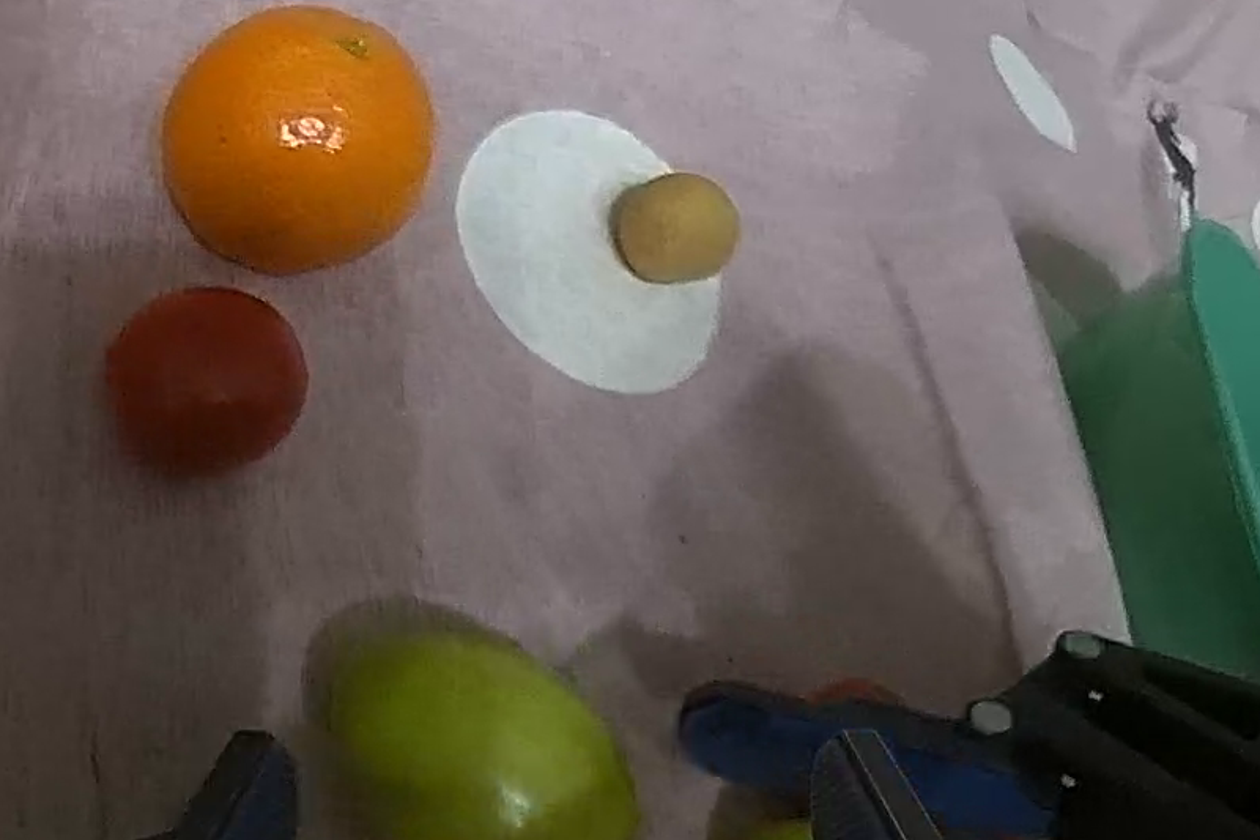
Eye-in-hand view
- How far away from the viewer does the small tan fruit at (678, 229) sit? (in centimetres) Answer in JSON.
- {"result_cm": 20.2}
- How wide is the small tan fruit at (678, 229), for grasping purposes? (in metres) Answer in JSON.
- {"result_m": 0.028}
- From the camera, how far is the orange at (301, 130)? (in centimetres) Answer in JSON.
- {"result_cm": 13.9}
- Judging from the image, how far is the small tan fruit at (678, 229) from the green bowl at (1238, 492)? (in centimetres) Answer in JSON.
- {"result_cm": 14.8}
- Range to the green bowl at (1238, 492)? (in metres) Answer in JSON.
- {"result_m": 0.190}
